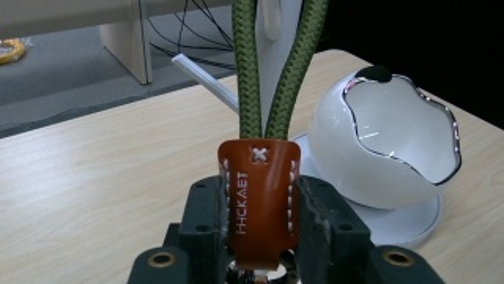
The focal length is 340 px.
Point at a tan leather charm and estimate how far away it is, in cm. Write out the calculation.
Location: (257, 160)
Edges: (259, 139), (259, 269)
Size in the image = 269 - 139 = 130 px
True size ≈ 3.4 cm
Depth = focal length · true size / size in the image = 340 · 3.4 / 130 = 8.9 cm
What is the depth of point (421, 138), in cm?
33.7
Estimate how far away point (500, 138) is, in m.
0.45
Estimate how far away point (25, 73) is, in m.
1.75
